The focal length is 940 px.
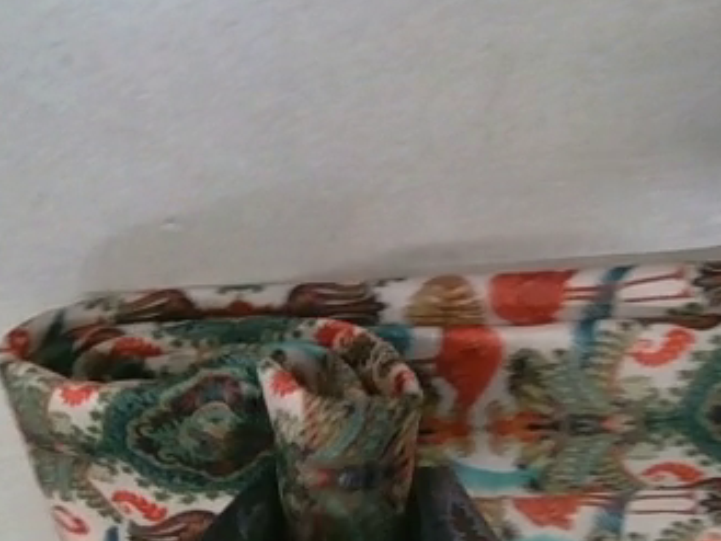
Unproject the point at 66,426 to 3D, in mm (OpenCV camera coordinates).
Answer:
(-47, 25, 152)

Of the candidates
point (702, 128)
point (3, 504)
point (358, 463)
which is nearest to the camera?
point (358, 463)

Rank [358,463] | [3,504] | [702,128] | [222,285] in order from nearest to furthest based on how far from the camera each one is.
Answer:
[358,463] → [702,128] → [222,285] → [3,504]

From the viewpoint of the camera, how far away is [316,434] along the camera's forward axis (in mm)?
119

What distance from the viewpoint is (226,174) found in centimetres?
16.8

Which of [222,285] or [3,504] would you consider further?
[3,504]

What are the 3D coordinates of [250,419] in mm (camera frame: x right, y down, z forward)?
(-17, 24, 150)

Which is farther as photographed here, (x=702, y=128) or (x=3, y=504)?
(x=3, y=504)

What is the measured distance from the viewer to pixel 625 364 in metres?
0.153

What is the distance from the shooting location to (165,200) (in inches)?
6.82

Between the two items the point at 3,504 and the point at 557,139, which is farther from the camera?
the point at 3,504

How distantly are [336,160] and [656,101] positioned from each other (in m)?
0.053

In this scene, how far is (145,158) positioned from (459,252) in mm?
58

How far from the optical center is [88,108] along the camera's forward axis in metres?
0.169

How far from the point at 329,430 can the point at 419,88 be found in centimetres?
6.3

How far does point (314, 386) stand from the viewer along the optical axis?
0.428 ft

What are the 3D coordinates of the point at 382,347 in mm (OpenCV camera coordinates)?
(4, 12, 144)

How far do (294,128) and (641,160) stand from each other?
0.058 meters

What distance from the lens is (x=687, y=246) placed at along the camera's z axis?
155mm

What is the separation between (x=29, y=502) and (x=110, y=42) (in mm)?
106

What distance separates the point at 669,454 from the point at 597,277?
3.3 cm

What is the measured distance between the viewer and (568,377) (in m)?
0.156

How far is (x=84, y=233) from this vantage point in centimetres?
17.9
